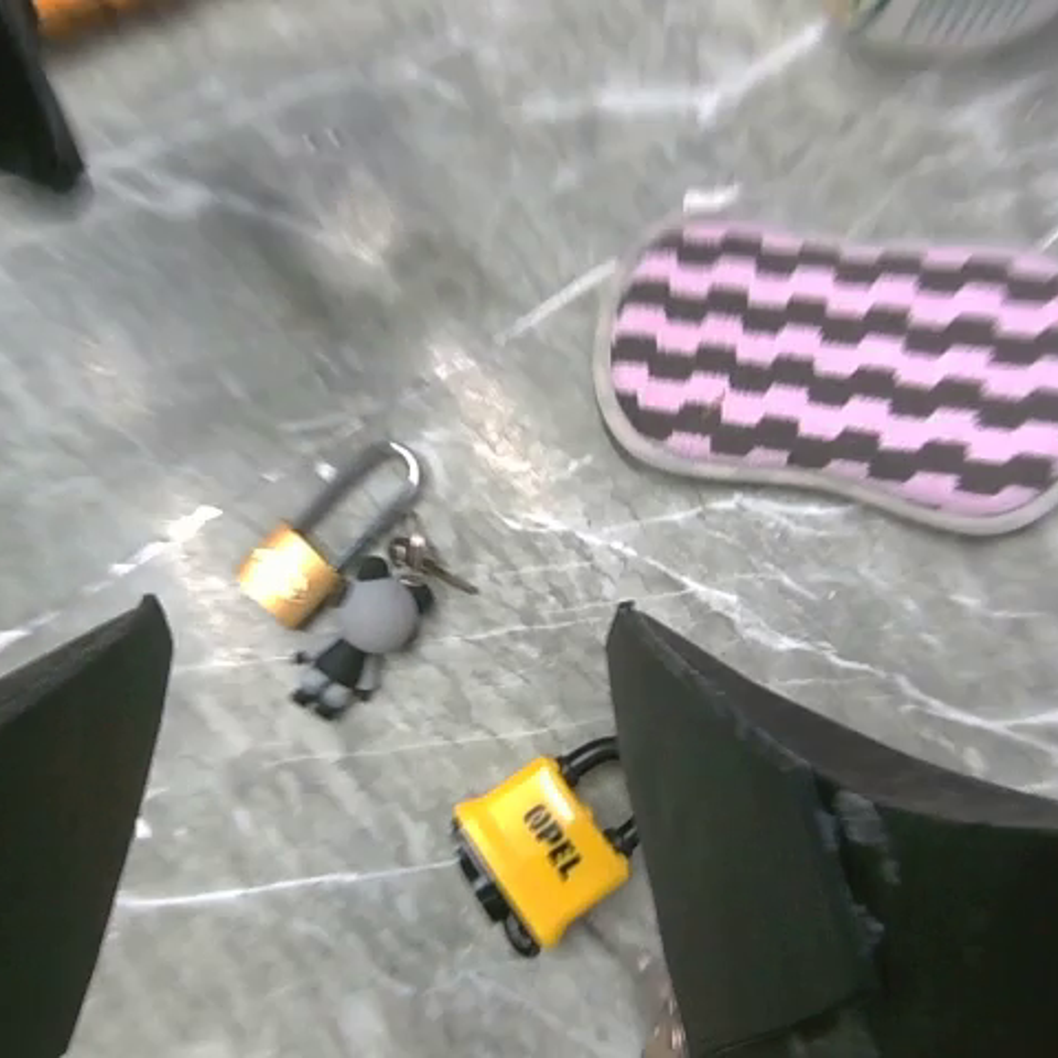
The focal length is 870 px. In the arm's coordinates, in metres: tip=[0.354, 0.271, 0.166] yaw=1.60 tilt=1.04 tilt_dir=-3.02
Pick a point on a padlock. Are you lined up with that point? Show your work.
Padlock: at (538, 860)
Spot straight below the gripper: (467, 647)
Gap right in the picture ~ 0.024 m
Gap up in the picture ~ -0.064 m
Picture right, in the arm's axes = (cos(yaw), sin(yaw)) = (cos(1.60), sin(1.60)) = (-0.029, 1.000)
Picture up, in the arm's axes = (-sin(yaw), cos(yaw)) = (-1.000, -0.029)
Move = gap right * picture right + gap up * picture up = 0.024 * (-0.029, 1.000) + (-0.064) * (-1.000, -0.029) = (0.063, 0.026) m
Target = tip + move = (0.354, 0.271) + (0.063, 0.026) = (0.417, 0.297) m
Distance to move = sqrt(0.063**2 + 0.026**2) = 0.068 m
Lined up (within 0.02 m)? 0.068 >= 0.02, so no
